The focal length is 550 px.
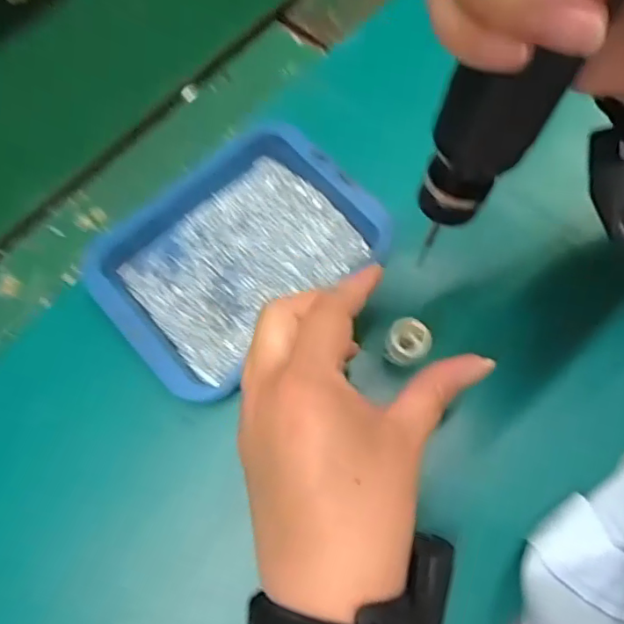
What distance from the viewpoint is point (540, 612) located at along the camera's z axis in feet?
0.752

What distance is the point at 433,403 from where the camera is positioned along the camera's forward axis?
23.3cm

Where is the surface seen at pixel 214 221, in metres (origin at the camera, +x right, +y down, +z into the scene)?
(-0.061, -0.057, 0.342)

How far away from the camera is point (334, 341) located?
22.2 centimetres

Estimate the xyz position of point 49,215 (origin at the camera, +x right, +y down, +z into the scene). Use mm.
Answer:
(-168, -62, 351)

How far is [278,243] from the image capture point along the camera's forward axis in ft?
1.097

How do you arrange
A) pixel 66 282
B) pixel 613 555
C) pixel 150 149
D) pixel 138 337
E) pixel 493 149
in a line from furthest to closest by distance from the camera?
pixel 150 149 → pixel 66 282 → pixel 138 337 → pixel 613 555 → pixel 493 149

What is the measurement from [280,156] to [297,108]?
47mm

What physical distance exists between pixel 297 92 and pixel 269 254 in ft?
0.417

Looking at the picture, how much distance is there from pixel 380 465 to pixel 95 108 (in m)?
0.412

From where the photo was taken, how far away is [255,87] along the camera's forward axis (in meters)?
0.381

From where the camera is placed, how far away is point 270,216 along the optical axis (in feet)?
1.118

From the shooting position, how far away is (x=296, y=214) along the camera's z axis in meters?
0.339

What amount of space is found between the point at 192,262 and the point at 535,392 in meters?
0.217

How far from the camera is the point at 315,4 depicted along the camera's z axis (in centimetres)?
40.5

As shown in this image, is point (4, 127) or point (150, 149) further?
point (4, 127)

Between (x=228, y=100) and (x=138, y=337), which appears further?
(x=228, y=100)

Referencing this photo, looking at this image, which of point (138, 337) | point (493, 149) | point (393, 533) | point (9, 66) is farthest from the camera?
point (9, 66)

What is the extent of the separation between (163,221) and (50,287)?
80 mm

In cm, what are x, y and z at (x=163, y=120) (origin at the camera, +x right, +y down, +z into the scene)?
(-10.3, -13.2, 37.9)

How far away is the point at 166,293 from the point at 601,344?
0.258 metres

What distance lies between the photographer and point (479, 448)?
0.312 m
